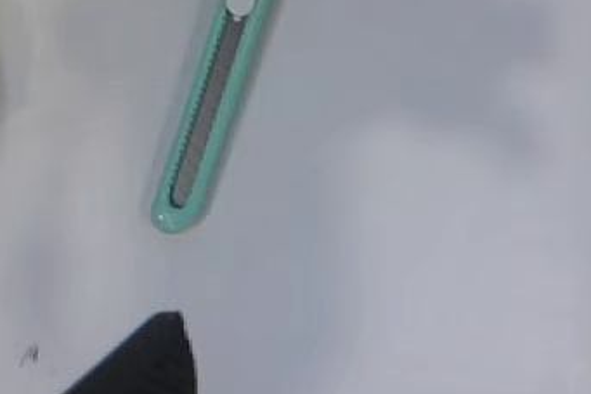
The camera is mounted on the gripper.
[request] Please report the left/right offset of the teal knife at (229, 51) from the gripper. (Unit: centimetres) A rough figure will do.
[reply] left by 5 cm
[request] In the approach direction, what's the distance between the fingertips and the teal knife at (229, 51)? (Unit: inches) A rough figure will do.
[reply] 7 in
